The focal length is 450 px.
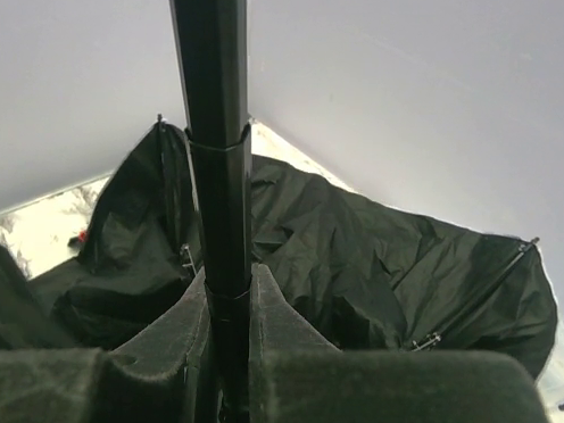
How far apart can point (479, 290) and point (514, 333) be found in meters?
0.039

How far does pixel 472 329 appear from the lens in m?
0.346

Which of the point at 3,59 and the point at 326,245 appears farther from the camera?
the point at 3,59

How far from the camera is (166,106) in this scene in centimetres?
77.7

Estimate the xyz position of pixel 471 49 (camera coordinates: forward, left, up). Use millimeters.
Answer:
(510, -211, 181)

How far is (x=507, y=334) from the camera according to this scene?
1.093 feet

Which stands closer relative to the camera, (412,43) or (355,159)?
(412,43)

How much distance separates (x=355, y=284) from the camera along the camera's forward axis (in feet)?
1.037

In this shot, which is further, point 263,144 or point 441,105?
point 263,144

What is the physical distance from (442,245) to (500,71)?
232 mm

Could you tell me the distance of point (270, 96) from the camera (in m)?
0.834

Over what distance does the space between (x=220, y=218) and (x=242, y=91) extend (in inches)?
1.03

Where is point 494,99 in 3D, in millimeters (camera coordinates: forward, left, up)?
(513, -237, 125)

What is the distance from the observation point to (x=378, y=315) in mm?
299

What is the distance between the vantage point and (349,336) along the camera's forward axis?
29.7 cm

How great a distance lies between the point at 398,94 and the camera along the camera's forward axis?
61.1 cm

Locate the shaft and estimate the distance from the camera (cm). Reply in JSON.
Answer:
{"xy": [220, 192], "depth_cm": 7.9}

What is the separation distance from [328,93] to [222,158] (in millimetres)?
671
